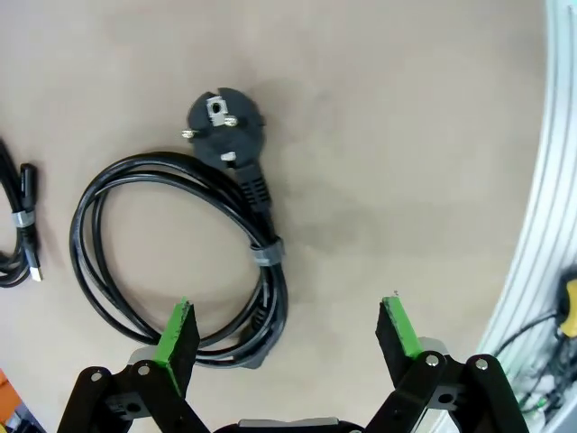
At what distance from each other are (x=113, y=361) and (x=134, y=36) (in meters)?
0.276

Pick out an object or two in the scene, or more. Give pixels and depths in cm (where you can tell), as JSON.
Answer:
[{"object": "coiled black power cable", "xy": [268, 253]}, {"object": "round plug", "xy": [222, 118], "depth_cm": 14.1}]

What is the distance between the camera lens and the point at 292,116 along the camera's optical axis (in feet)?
0.563

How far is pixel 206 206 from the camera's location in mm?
195

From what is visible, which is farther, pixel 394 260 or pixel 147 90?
pixel 394 260

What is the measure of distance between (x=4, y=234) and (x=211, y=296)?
0.692 feet

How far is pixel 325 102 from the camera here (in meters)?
0.168

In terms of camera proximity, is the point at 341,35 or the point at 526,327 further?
the point at 526,327

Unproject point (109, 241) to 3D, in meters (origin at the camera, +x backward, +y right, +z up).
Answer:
(-0.210, -0.127, -0.013)

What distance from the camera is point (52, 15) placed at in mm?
147

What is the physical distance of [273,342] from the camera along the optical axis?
20.5cm

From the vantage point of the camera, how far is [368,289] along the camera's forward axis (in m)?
0.211

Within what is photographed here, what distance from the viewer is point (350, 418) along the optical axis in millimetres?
270

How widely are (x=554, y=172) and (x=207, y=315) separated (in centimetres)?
42.3

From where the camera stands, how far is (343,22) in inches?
5.90

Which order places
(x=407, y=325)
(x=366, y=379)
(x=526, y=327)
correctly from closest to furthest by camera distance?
(x=407, y=325) < (x=366, y=379) < (x=526, y=327)

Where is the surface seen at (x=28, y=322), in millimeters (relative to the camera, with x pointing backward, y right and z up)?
(-261, -278, -106)

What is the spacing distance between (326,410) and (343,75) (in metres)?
0.273
